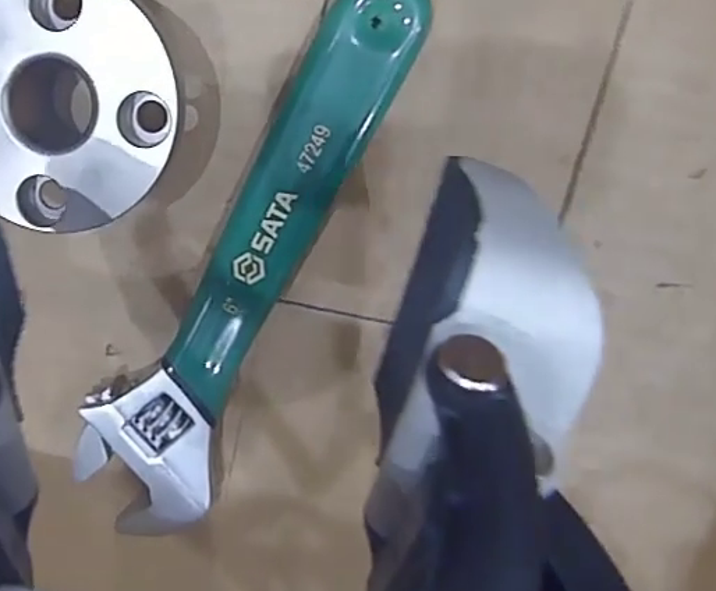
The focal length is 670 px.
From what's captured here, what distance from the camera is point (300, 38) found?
0.145 meters

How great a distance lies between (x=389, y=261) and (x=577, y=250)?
0.042m

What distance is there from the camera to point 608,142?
0.155 meters

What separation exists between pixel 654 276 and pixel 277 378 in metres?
0.092

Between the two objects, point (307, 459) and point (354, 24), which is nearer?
point (354, 24)

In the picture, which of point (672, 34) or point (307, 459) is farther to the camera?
point (307, 459)

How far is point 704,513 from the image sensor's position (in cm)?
18.8

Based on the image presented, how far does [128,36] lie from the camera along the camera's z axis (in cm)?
12.2

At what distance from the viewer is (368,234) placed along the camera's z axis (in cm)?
16.2

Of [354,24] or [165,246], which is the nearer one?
[354,24]

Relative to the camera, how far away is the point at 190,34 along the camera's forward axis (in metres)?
0.144

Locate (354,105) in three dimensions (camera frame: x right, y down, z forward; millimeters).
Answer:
(-1, -41, 142)

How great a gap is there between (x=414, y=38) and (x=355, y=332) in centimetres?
7.1

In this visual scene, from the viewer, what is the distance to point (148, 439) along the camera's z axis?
0.555 feet

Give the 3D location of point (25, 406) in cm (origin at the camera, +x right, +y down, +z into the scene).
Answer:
(-9.1, 3.1, 17.7)

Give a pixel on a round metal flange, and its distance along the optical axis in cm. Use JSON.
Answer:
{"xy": [50, 96], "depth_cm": 13.3}

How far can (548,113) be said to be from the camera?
0.152 metres

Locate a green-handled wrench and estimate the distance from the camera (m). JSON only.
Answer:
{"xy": [301, 166], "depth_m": 0.146}

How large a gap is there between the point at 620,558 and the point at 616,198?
3.76 inches
